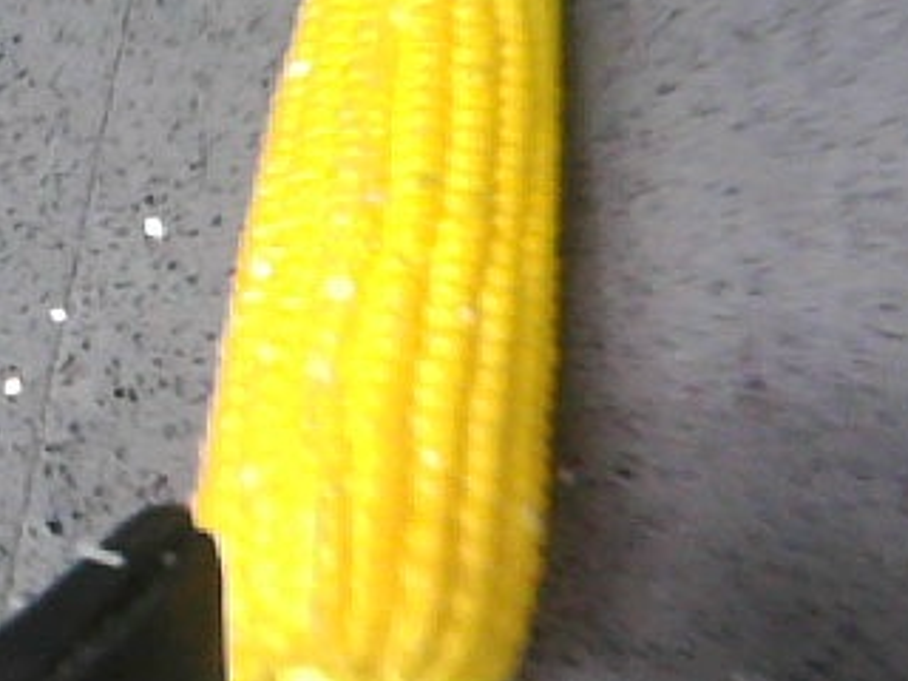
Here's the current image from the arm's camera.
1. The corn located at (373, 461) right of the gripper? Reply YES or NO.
NO
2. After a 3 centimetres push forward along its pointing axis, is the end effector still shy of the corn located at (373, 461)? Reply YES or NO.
YES
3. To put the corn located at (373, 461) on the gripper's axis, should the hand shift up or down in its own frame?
down
